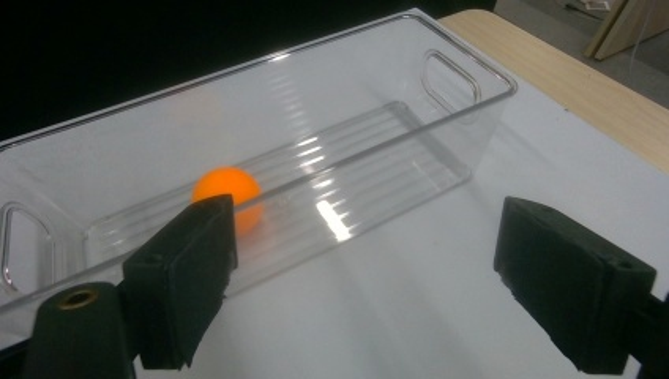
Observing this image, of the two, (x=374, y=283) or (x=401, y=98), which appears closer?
(x=374, y=283)

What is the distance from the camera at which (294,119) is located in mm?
247

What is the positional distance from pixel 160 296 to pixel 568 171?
0.262 metres

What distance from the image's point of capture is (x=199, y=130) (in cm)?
21.5

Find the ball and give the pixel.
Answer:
[224, 190]

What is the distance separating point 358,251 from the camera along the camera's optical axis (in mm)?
206

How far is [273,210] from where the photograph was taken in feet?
0.511

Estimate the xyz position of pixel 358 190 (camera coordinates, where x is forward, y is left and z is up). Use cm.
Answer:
(17.8, -1.3, -0.1)

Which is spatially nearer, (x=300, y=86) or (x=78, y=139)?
(x=78, y=139)

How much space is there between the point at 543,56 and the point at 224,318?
1.248 ft

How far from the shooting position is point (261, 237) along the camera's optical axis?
170 mm

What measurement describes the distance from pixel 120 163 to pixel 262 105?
0.305 ft

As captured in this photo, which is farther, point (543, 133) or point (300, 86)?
point (543, 133)

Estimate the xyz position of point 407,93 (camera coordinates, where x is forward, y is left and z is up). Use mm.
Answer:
(271, -58, 75)

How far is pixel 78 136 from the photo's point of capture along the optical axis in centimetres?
18.2

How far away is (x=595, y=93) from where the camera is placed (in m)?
0.313

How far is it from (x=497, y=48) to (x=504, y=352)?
0.312 metres

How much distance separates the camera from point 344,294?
191 millimetres
